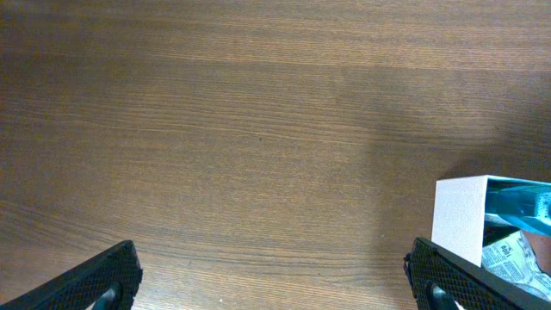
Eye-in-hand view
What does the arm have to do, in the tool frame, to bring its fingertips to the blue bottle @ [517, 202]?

19.6 cm to the right, 6.0 cm down, 11.3 cm forward

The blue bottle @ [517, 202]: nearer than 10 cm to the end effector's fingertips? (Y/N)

N

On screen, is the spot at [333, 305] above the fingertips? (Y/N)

N

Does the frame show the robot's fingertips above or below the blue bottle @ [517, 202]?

below

